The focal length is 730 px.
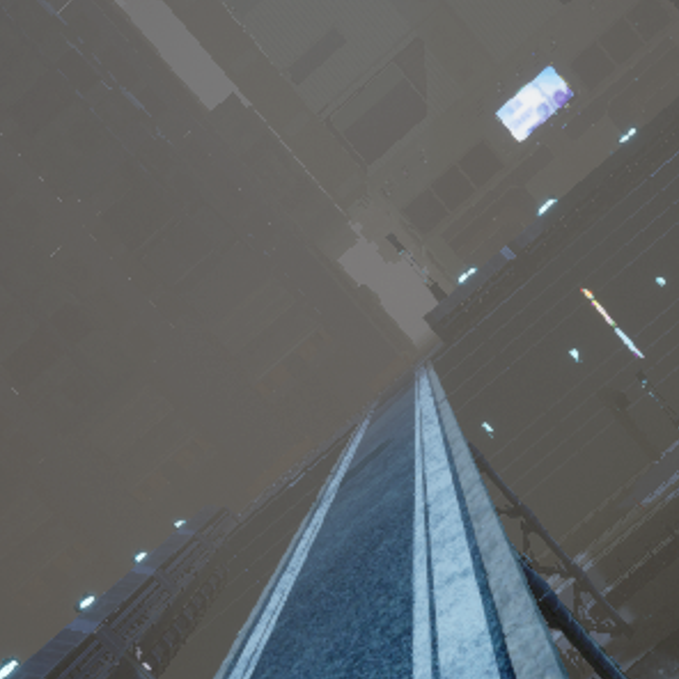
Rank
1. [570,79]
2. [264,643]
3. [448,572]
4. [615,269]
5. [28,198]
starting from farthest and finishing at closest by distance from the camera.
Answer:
[28,198] → [570,79] → [615,269] → [264,643] → [448,572]

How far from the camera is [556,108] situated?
5263cm

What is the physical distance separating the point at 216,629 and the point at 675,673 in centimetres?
2589

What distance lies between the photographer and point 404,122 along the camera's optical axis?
54.7 m

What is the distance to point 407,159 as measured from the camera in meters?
57.0

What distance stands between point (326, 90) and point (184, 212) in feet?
44.4

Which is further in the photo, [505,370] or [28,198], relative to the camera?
[28,198]

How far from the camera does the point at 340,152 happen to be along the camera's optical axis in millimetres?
57654

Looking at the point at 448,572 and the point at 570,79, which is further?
the point at 570,79

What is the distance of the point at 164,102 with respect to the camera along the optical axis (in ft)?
184

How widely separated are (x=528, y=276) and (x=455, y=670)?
117 feet

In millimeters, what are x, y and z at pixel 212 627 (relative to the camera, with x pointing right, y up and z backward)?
(-6801, -16036, -40669)

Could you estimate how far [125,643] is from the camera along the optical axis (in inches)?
1084

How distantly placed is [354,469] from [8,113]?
43.6 meters

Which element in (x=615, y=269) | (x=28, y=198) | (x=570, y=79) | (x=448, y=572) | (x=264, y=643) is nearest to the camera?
(x=448, y=572)

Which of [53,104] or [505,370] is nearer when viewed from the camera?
[505,370]

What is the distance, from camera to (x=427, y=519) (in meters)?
9.35

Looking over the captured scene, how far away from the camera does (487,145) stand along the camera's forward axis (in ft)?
176

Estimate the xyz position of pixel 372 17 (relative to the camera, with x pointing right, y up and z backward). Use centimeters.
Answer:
(279, 2267, -5421)

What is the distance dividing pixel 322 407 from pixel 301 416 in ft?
6.83

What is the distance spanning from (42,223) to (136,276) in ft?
25.1

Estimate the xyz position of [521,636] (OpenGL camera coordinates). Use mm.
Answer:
(1213, -1963, -4583)

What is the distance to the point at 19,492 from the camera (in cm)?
5744
